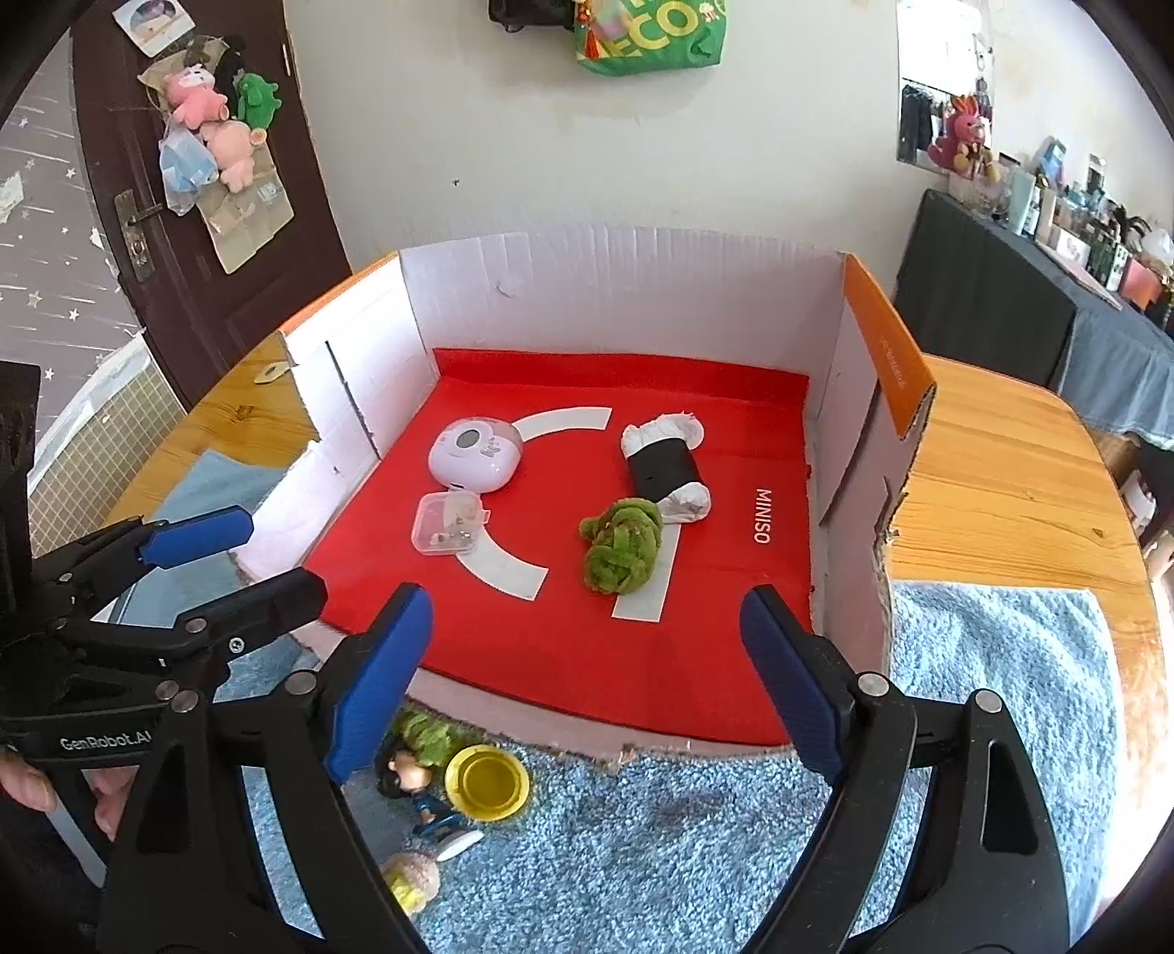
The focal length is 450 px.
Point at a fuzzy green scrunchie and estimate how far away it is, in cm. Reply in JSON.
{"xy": [625, 534], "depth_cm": 18.1}
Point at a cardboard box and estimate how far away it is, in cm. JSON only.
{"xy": [585, 289], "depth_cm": 25.4}
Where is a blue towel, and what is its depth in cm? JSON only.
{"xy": [577, 846], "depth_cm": 12.2}
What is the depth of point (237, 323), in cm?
100.2
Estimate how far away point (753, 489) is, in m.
0.224
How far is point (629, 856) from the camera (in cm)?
11.7
